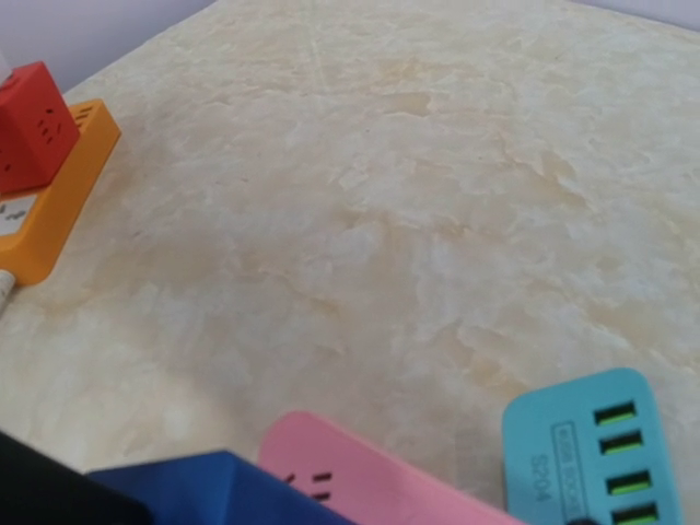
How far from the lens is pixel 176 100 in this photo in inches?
16.89

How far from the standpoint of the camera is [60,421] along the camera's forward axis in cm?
24.2

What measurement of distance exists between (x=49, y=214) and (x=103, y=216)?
0.115 feet

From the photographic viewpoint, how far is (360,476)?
156 millimetres

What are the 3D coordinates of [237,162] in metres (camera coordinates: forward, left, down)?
(0.350, 0.068, -0.064)

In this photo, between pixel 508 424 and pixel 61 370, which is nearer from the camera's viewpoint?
pixel 508 424

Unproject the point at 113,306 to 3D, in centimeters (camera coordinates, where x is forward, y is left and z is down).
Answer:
(28.6, 12.4, 2.3)

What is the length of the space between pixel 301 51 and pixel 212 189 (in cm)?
17.0

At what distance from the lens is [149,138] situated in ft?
1.305

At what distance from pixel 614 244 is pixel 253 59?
12.97 inches

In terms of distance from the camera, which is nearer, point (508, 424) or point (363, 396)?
point (508, 424)

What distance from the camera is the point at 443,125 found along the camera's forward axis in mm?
333

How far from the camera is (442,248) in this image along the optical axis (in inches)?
10.48

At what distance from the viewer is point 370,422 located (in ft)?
0.701

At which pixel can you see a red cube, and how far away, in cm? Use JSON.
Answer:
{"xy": [33, 115], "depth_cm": 30.9}

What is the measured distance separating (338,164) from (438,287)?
0.112 meters

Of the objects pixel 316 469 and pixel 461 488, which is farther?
pixel 461 488

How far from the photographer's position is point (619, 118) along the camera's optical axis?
0.999 feet
